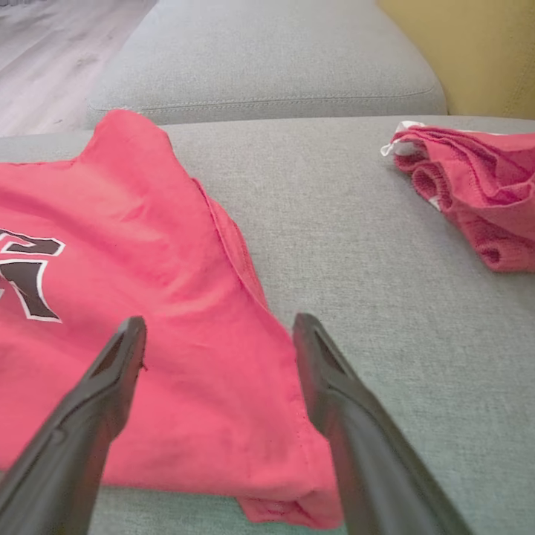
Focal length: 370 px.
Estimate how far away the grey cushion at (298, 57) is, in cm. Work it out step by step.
Real size: about 49.9 cm
Edge pixels: (110, 63), (419, 54)
Size in pixels = sqrt((419 - 110)^2 + (63 - 54)^2) = 309 px
Distance = focal length * real size / size in pixels = 370 * 49.9 / 309 = 59.8 cm
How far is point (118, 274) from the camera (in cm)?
21.2
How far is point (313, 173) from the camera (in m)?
0.29
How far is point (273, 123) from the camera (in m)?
0.38
